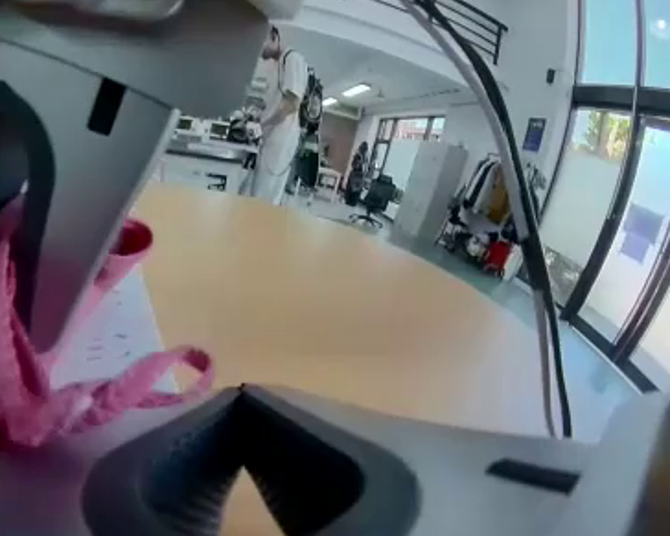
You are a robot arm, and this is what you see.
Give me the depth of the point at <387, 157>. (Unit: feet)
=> 18.1 feet
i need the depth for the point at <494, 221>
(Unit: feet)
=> 12.3 feet
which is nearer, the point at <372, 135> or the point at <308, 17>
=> the point at <308, 17>
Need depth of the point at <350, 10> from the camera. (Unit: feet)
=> 8.4 feet
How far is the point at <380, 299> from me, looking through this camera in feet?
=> 1.1 feet
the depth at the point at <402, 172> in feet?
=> 18.6 feet
